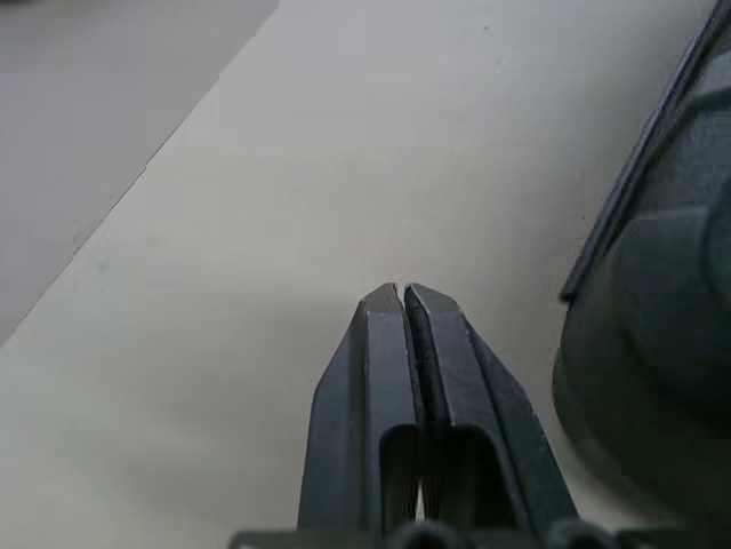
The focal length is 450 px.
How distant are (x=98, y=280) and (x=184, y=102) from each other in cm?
8.8

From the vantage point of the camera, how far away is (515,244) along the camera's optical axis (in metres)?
0.129

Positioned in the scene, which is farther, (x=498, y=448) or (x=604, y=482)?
(x=604, y=482)

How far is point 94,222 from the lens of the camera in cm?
16.8

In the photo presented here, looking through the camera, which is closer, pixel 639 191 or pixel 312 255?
pixel 639 191

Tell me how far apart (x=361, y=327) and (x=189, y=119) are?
15.3 centimetres

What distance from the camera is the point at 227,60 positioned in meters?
0.206

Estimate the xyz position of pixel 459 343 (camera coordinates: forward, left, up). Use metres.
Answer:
(0.072, -0.015, -0.010)

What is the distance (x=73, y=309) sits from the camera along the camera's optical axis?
149mm

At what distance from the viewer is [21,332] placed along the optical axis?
0.486ft

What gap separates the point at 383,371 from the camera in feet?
0.215

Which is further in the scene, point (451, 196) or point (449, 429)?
point (451, 196)

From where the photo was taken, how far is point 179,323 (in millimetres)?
136

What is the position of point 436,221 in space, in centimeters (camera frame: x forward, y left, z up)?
(13.8, -2.2, 1.7)

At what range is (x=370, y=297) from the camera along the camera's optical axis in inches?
3.29

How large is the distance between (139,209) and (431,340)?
0.450 feet

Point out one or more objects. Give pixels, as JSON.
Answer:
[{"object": "case", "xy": [664, 309]}]

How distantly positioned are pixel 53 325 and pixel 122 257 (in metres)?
0.030
